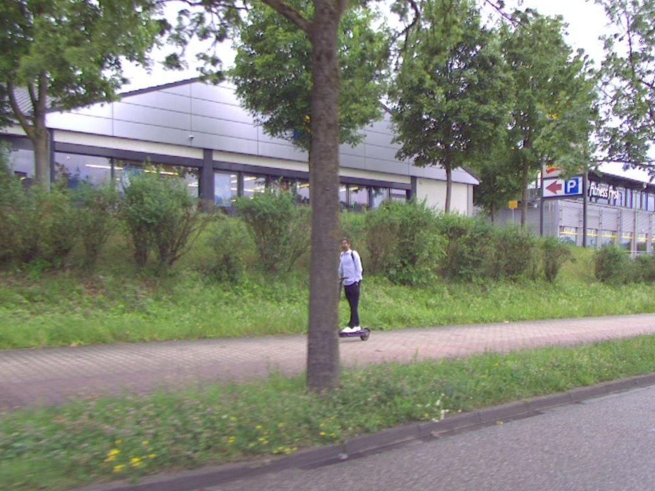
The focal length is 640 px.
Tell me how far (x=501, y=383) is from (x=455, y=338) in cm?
574

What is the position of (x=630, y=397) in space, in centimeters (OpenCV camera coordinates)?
(405, 196, 842)

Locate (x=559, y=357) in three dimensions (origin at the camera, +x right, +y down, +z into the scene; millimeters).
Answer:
(3486, 1620, 9512)

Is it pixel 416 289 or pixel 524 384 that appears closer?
pixel 524 384

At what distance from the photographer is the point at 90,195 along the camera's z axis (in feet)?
45.9

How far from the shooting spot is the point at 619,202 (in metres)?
61.9

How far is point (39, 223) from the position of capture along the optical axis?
13.7 meters

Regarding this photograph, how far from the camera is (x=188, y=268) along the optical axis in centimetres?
1654

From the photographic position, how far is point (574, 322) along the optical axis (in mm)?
18183

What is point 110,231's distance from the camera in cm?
1450

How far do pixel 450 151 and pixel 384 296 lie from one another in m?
10.9

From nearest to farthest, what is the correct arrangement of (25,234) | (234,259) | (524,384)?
(524,384) < (25,234) < (234,259)

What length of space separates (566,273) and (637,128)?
16.4 meters

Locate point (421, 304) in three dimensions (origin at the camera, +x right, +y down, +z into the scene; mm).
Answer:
(2858, 1750, 19348)

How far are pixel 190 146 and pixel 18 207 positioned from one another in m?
12.8

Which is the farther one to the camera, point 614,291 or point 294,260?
point 614,291

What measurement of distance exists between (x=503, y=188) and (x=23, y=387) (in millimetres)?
38510

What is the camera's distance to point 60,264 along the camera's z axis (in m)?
14.5

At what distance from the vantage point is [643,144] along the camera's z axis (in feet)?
41.7

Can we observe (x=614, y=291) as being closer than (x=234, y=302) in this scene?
No

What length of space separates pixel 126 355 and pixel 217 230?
22.7 feet

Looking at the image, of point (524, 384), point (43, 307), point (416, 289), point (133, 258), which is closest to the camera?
point (524, 384)

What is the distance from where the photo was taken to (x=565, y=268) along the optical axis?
2965 cm
